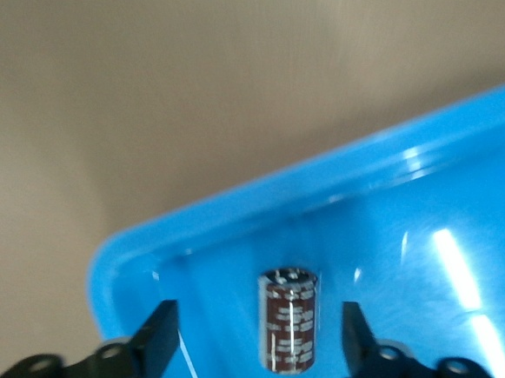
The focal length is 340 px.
Edge to edge, the dark brown electrolytic capacitor near (289,318) spans 28 mm.
The camera sees the dark brown electrolytic capacitor near (289,318) at a depth of 161 mm.
Based on the photo, the length of the dark brown electrolytic capacitor near (289,318) is estimated at 54 mm.
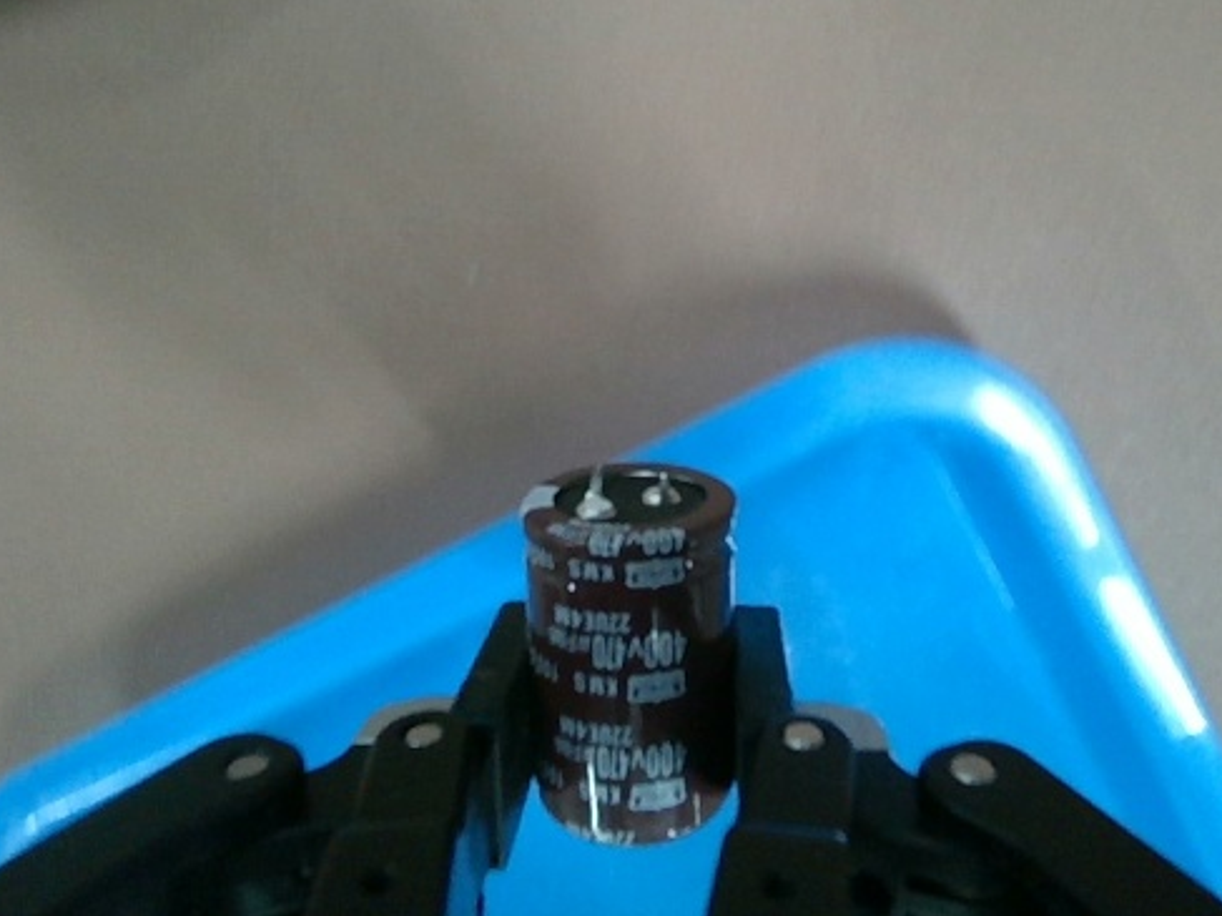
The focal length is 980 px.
The camera sees the dark brown electrolytic capacitor near (626,643) at a depth of 125 mm.
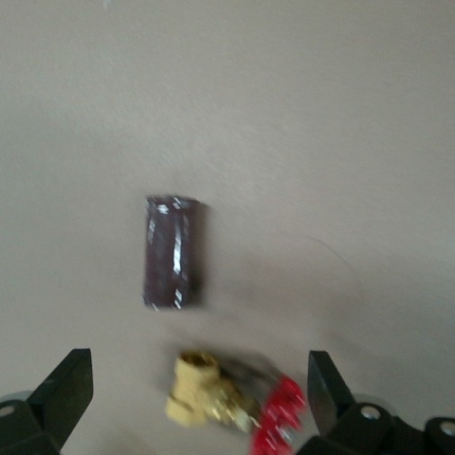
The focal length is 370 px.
The camera sees the red handle near (278,418) at a depth of 175 mm.
